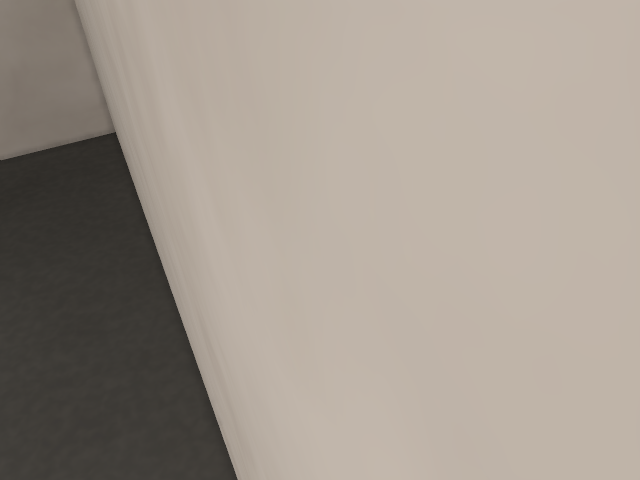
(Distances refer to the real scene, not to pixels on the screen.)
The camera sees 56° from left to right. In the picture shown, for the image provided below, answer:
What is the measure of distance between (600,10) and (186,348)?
2.391 m

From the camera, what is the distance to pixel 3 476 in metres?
1.974

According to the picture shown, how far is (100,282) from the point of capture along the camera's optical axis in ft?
8.735

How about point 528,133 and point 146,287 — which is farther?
point 146,287

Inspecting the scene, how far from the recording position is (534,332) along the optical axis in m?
0.098

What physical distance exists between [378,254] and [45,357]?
8.196 ft

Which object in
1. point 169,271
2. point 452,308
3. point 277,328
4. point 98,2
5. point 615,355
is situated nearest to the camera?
point 615,355

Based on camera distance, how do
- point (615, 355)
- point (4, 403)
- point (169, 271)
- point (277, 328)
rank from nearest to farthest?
1. point (615, 355)
2. point (277, 328)
3. point (169, 271)
4. point (4, 403)

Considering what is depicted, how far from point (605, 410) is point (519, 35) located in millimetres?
55

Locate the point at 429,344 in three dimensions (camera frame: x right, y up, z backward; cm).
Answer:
(2.6, -2.4, -14.0)

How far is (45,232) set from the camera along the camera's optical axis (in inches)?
116.49

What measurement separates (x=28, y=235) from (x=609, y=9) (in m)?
3.236

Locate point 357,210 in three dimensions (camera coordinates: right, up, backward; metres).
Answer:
(0.010, 0.008, -0.157)

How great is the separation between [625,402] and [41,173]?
145.12 inches

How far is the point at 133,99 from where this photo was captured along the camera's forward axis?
0.937 meters

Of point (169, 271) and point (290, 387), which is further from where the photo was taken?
point (169, 271)

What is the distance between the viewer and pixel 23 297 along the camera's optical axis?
8.581 feet

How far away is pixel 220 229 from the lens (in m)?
0.430

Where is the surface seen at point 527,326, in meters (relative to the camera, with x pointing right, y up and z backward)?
(0.034, -0.014, -0.099)

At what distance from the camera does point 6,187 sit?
10.771 feet

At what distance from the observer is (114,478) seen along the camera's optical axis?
1948 mm

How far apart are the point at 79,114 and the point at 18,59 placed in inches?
17.18

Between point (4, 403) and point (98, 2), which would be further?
point (4, 403)
